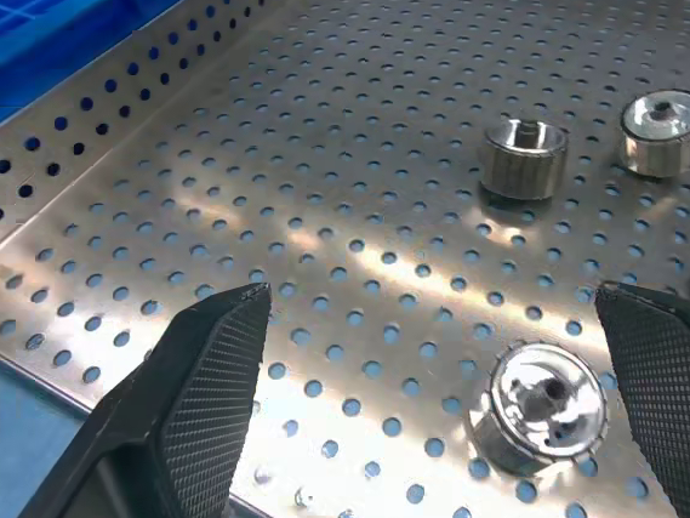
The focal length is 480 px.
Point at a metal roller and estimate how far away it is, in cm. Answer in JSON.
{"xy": [523, 153], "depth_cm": 21.0}
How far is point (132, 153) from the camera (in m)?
0.259
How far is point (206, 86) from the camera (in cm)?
29.3
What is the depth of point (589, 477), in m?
0.160
